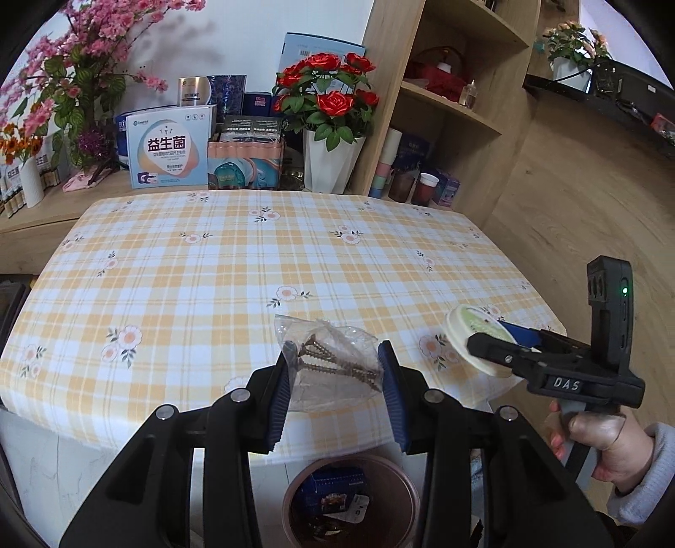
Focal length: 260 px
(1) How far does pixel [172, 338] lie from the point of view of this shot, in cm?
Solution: 27.6
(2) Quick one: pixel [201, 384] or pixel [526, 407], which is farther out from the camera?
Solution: pixel [526, 407]
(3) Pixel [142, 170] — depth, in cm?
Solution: 55.6
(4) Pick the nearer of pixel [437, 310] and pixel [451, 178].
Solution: pixel [437, 310]
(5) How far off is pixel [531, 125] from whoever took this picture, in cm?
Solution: 59.4
